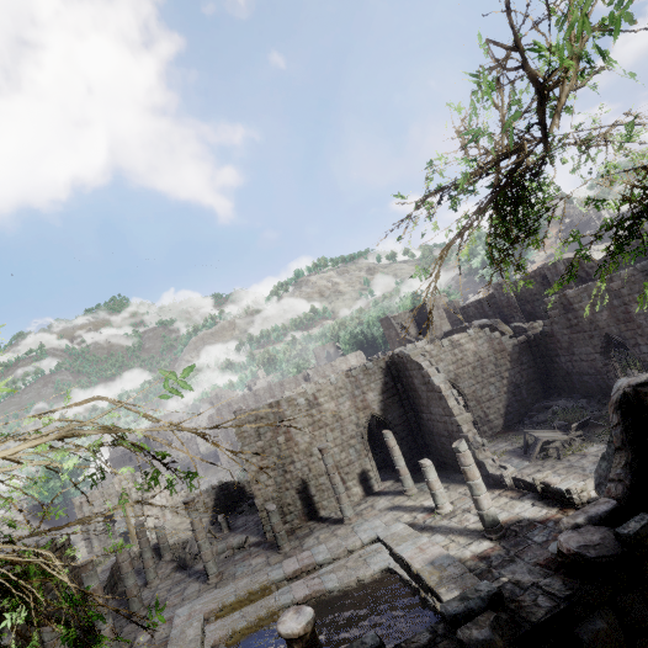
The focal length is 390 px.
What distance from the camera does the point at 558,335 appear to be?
81.4 ft

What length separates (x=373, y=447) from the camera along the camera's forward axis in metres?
33.2

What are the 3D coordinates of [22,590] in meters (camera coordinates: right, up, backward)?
(-1.23, -1.09, -1.52)

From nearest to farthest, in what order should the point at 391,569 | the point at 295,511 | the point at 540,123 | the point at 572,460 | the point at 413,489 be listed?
the point at 540,123, the point at 391,569, the point at 572,460, the point at 413,489, the point at 295,511

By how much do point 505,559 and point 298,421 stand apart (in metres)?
12.7

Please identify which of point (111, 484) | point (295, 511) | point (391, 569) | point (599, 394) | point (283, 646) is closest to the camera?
point (283, 646)

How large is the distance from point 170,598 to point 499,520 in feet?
49.5

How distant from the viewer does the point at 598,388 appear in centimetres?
2347

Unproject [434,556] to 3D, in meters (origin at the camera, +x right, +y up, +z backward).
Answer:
(3.63, -7.77, -13.45)

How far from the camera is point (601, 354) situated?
22.5 metres

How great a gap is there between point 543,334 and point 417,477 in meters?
12.1

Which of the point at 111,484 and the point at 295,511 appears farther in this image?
the point at 111,484

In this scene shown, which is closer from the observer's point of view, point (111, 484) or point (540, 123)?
point (540, 123)

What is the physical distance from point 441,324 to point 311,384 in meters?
20.0

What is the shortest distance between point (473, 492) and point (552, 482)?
3265 mm

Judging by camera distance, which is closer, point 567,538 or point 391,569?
point 567,538

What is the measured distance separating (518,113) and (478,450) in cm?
1985

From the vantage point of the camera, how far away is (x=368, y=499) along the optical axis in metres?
22.2

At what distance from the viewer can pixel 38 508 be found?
68.4 meters

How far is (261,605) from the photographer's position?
49.8 feet

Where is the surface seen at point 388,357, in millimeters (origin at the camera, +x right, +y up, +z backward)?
(3937, -2118, -24952)

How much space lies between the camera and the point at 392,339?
4833 centimetres

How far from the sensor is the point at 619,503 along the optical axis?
499 centimetres
